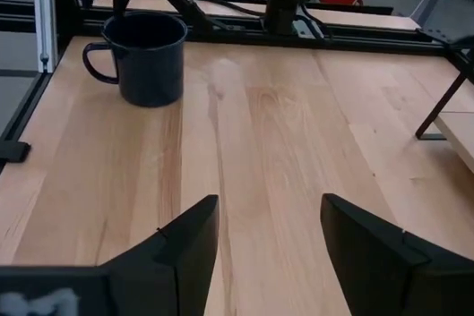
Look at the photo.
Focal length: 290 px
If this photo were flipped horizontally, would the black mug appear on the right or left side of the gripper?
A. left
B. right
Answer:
B
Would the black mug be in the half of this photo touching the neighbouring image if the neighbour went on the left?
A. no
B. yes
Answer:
B
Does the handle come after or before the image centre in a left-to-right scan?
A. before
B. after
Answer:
A
